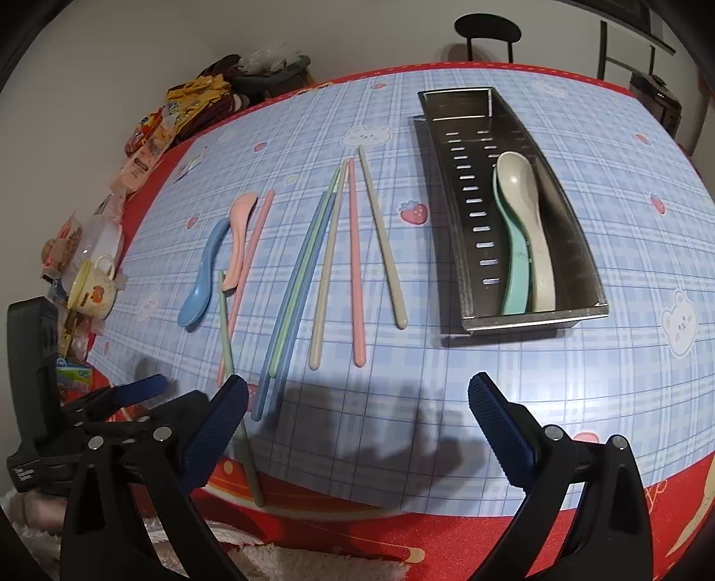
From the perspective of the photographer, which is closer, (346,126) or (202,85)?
(346,126)

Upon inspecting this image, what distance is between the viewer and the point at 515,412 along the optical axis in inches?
2.93

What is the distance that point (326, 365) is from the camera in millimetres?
199

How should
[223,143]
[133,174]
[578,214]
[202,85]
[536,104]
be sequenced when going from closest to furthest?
1. [578,214]
2. [536,104]
3. [223,143]
4. [133,174]
5. [202,85]

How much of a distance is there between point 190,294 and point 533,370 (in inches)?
12.88

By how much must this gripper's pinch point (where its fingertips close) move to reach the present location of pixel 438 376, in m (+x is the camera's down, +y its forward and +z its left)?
(0.016, 0.042, -0.054)

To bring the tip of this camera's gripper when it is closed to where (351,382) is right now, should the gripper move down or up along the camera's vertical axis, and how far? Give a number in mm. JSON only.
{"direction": "down", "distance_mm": 24}

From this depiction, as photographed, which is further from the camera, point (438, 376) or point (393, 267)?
point (393, 267)

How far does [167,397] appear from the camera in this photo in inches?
9.29

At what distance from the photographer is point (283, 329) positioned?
0.220 metres

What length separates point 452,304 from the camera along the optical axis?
18.9 centimetres

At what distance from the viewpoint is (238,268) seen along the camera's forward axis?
26.5 centimetres

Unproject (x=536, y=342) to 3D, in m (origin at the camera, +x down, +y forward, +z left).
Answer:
(0.031, 0.158, -0.124)

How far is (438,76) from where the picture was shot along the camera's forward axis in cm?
34.0

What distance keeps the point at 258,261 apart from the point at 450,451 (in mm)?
241

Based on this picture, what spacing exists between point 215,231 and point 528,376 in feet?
1.113

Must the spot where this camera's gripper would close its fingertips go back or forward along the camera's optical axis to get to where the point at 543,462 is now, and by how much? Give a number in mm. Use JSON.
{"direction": "back", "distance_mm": 76}

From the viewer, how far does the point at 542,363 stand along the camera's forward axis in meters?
0.150

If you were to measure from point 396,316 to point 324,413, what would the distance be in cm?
8.8

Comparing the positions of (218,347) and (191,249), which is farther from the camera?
(191,249)

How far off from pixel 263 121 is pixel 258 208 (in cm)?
27.8

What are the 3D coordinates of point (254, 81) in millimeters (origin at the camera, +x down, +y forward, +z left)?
(-817, 749, 382)

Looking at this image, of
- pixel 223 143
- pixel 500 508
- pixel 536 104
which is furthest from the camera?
pixel 223 143

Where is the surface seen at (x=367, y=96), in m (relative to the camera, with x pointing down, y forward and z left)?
(-0.327, 0.360, -0.019)

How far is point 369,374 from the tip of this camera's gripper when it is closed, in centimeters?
6.1

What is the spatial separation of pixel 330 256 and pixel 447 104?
24.0 cm

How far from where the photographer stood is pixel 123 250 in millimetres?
437
